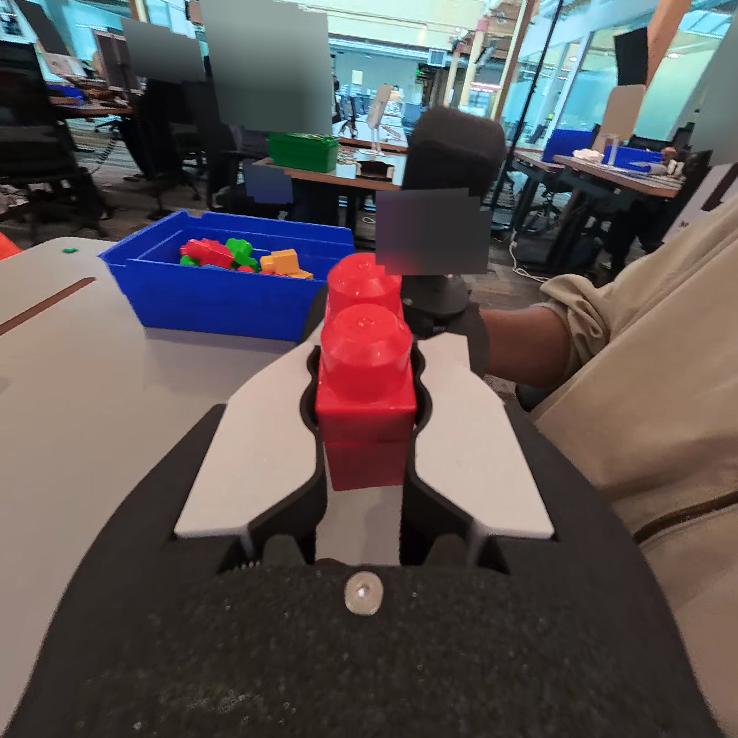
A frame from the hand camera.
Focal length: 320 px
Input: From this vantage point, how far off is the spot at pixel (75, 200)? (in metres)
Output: about 2.588 m
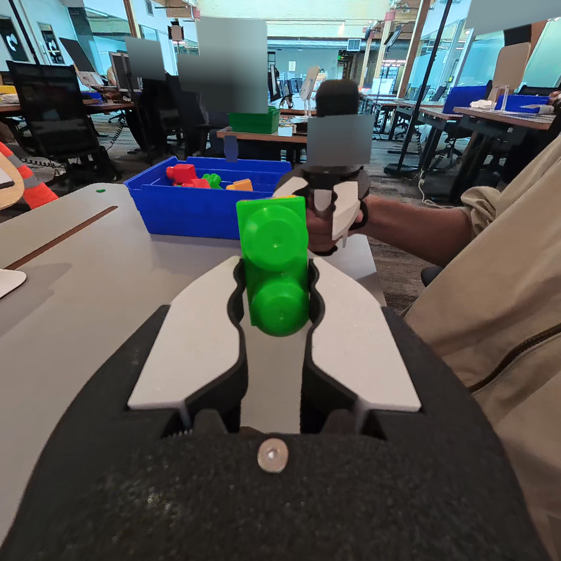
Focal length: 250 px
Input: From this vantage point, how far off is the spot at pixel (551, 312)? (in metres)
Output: about 0.234 m
